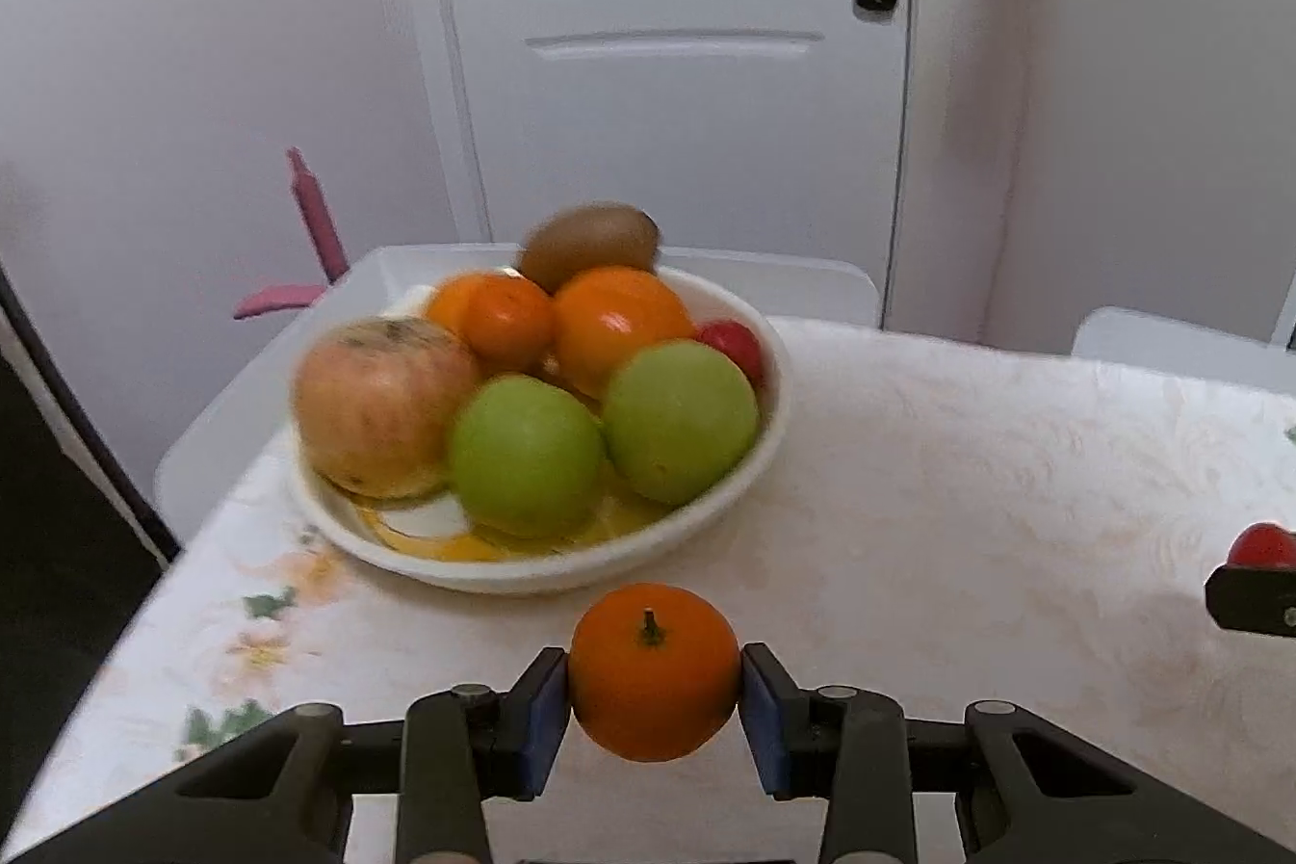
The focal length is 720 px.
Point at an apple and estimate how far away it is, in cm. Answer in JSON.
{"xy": [679, 409], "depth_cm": 22.7}
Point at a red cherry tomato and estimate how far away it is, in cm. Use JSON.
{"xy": [1262, 544], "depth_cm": 15.4}
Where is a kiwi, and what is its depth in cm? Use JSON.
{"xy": [594, 235], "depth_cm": 29.2}
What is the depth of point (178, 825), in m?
0.059
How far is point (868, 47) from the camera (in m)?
0.914
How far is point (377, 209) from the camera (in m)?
1.053
